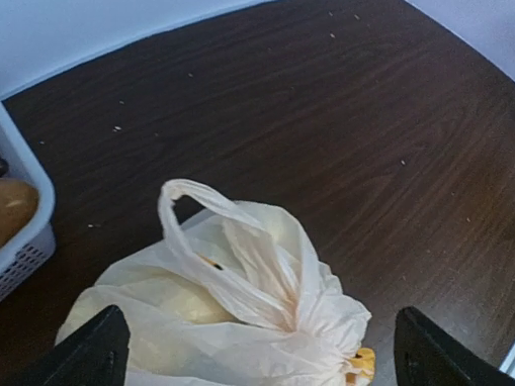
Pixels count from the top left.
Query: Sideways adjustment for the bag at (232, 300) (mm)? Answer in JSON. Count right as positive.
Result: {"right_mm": -19}
